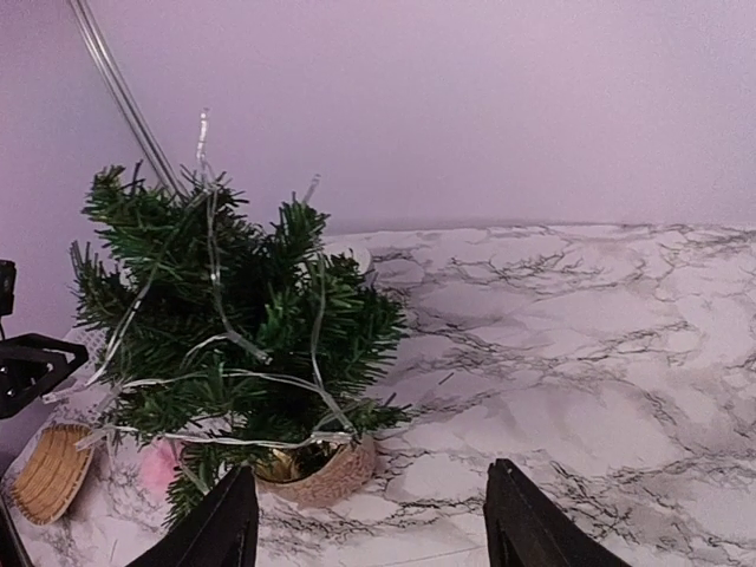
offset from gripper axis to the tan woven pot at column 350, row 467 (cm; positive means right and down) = [-1.4, 17.5]
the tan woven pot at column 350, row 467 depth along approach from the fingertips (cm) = 14.2
